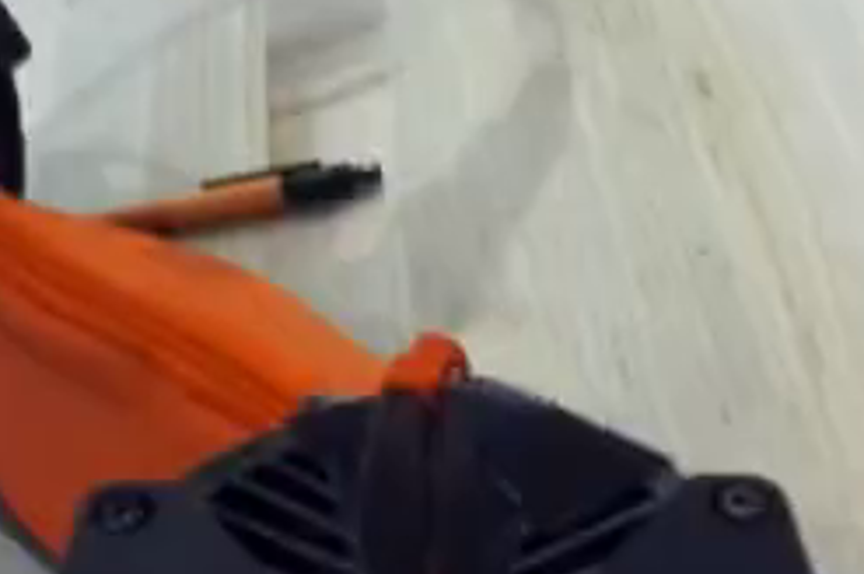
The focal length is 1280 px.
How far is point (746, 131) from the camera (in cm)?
38.1
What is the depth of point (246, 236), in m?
0.419
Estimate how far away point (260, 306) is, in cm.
28.1
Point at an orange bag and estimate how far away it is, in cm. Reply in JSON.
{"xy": [124, 355], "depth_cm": 27.5}
